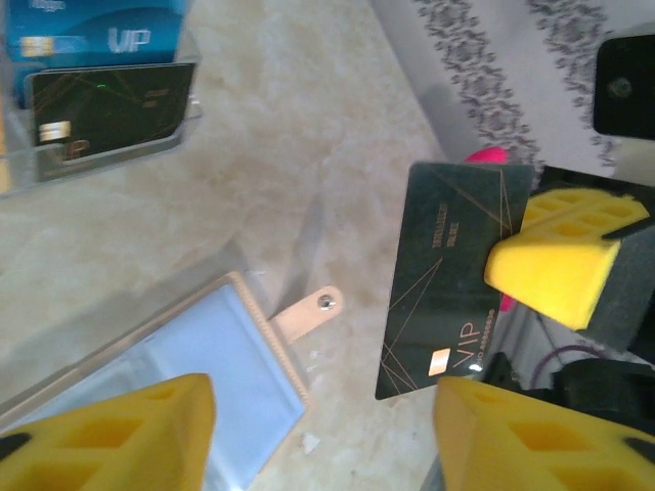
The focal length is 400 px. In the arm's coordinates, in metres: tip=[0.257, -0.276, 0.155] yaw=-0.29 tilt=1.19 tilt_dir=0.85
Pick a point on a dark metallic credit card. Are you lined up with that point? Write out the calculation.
Dark metallic credit card: pixel (463, 207)
Where the gripper would land, going straight down: (97, 437)
Offset right in the image ≈ 0.034 m
Offset up in the image ≈ 0.059 m
Image right, in the arm's axes = (cos(yaw), sin(yaw)) = (cos(-0.29), sin(-0.29)) = (0.958, -0.286)
Image up, in the arm's axes = (-sin(yaw), cos(yaw)) = (0.286, 0.958)
Move = offset right × image right + offset up × image up = 0.034 × (0.958, -0.286) + 0.059 × (0.286, 0.958) = (0.049, 0.047) m
Target = tip + move = (0.257, -0.276) + (0.049, 0.047) = (0.306, -0.229) m
Length of the move = √(0.049² + 0.047²) = 0.068 m
Lined up (within 0.02 m)? 0.068 ≥ 0.02, so no
